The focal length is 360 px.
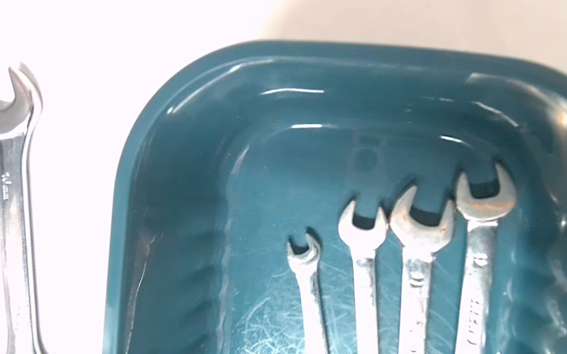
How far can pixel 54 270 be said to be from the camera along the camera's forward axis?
0.20 m

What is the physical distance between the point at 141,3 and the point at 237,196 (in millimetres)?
99

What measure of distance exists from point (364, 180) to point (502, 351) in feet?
0.32

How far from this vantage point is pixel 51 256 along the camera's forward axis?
0.20 meters

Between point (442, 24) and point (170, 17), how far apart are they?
0.422 ft

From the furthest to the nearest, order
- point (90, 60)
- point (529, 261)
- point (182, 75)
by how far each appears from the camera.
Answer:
point (90, 60) → point (529, 261) → point (182, 75)

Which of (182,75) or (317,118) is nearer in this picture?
(182,75)

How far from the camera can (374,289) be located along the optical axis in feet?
0.55

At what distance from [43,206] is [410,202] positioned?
183 mm

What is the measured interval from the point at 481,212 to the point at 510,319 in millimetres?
49

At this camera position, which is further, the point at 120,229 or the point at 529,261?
the point at 529,261

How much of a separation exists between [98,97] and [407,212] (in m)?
0.16

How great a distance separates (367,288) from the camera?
168mm

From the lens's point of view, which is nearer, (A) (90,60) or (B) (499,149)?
(B) (499,149)

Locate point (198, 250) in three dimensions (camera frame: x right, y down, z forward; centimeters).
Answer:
(-3.6, 3.0, 16.5)

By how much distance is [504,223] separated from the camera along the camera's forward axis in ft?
0.50

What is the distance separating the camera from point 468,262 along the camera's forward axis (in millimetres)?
155

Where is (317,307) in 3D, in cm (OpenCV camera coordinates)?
(1.8, 5.9, 17.4)

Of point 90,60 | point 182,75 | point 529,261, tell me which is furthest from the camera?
point 90,60

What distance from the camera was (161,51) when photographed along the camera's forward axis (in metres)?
0.19

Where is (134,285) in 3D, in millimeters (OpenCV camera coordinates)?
(-49, 35, 131)

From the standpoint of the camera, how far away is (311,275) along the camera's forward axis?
17.4 centimetres

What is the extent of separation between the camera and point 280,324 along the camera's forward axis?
17.8 cm
